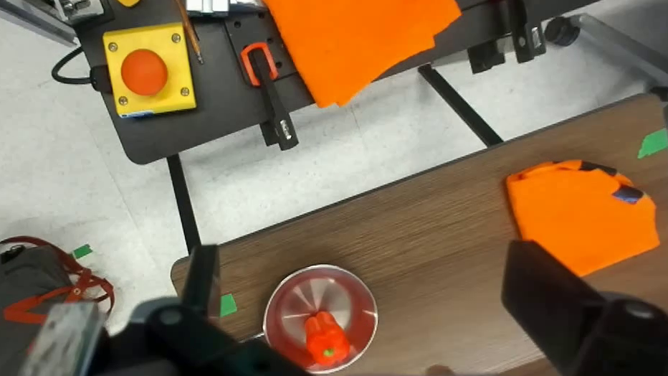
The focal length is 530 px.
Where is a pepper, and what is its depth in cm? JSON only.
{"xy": [327, 343], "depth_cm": 61.8}
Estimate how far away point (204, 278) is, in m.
0.133
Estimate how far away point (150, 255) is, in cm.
135.3
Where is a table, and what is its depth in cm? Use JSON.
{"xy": [434, 263], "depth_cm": 67.0}
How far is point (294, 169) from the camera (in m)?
1.348
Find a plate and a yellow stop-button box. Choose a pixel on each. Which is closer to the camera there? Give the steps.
Plate: at (313, 293), depth ≈ 65.1 cm
Yellow stop-button box: at (148, 70), depth ≈ 45.8 cm
Compare the depths: 45.8 < 65.1
Answer: yellow stop-button box
